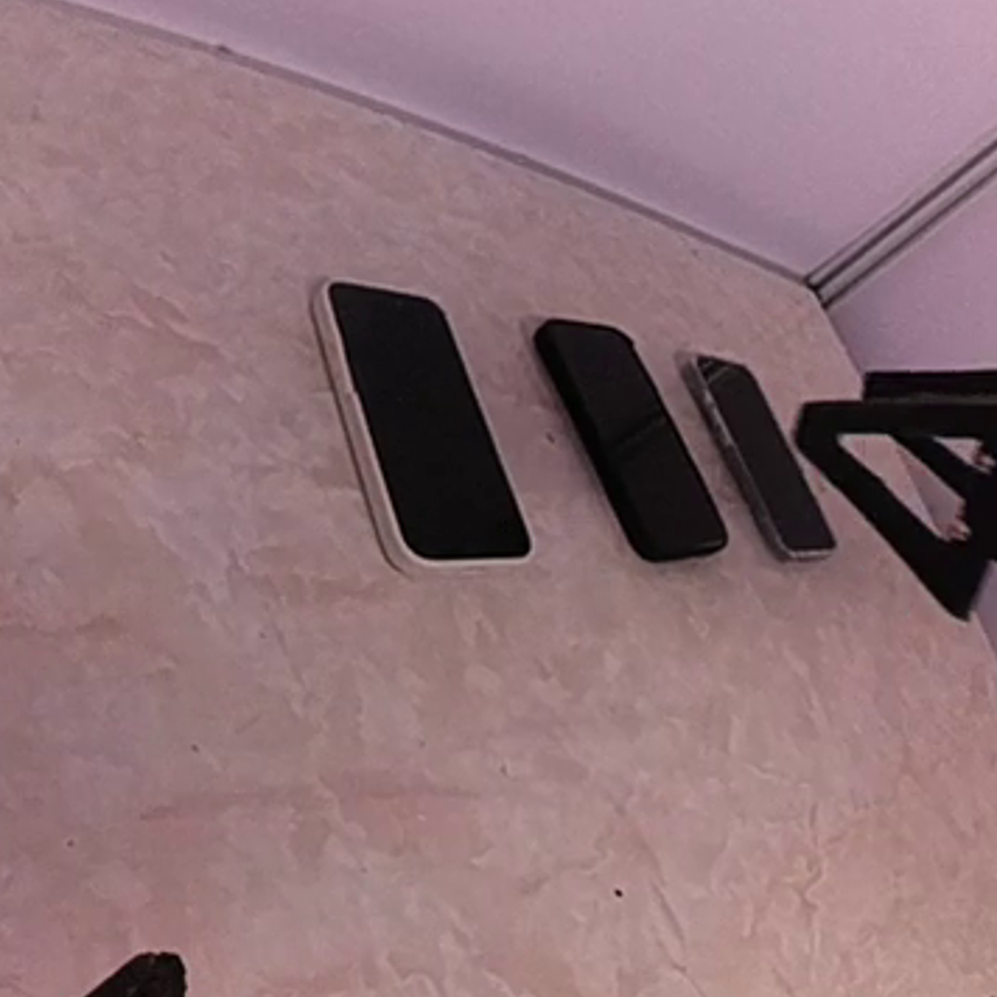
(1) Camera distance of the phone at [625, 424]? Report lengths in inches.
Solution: 21.4
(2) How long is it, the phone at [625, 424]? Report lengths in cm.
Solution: 15.2
